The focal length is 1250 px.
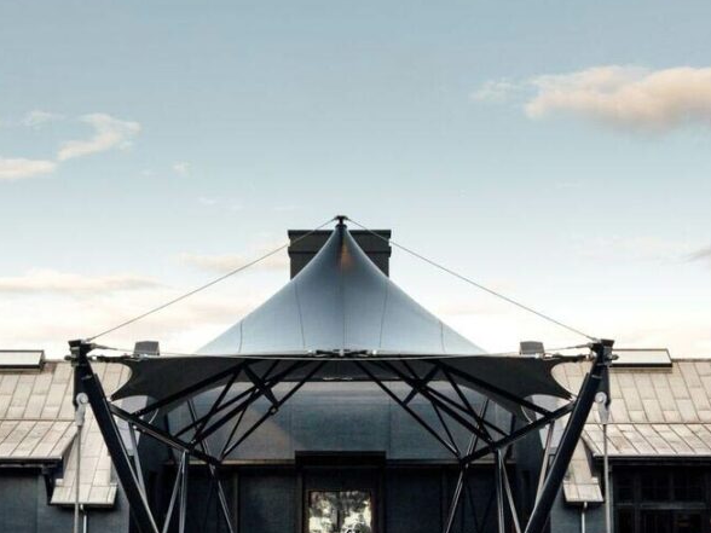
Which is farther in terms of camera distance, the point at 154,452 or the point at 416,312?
the point at 154,452

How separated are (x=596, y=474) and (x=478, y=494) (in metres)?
4.55

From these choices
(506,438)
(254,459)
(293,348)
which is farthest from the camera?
(254,459)

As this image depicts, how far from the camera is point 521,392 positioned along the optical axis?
2046 cm

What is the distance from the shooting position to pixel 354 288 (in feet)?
60.1

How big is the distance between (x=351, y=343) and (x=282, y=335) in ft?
3.58

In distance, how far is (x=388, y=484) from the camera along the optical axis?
35.8 m

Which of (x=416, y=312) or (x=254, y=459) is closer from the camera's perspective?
(x=416, y=312)

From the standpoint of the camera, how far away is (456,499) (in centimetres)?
3102

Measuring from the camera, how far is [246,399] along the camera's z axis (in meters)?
22.9

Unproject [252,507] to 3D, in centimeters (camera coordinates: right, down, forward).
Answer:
(-297, 688, 3583)

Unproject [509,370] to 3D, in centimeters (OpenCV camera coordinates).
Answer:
(233, 157, 1893)

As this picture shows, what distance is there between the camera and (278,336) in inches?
702

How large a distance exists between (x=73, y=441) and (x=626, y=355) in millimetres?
16363

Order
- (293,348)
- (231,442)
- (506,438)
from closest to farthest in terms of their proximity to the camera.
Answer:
(293,348)
(506,438)
(231,442)

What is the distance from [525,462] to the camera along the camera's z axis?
3476 cm

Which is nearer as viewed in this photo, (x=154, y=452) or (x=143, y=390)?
(x=143, y=390)

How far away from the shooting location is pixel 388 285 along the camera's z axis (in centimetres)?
1861

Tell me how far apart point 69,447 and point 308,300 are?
16318 millimetres

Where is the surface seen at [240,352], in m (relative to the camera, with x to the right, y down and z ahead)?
(-1.58, 1.17, 17.08)

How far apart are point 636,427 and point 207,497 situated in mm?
11651

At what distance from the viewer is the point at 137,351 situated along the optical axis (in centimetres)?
3572

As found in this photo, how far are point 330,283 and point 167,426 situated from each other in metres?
18.5
